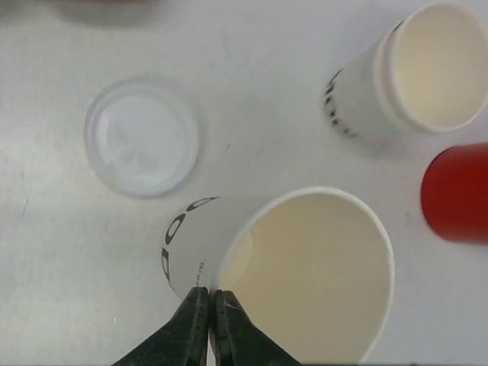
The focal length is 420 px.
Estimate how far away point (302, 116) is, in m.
0.400
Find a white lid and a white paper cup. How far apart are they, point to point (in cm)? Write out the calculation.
White lid: at (141, 128), depth ≈ 35.3 cm
White paper cup: at (424, 81), depth ≈ 30.4 cm
Offset across the image ≈ 21.8 cm
Depth offset = 35.3 - 30.4 = 4.9 cm
Distance = √(offset across the image² + depth offset²) = √(21.8² + 4.9²) = 22.3 cm
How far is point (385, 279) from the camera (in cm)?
17.4
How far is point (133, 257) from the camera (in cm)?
37.5
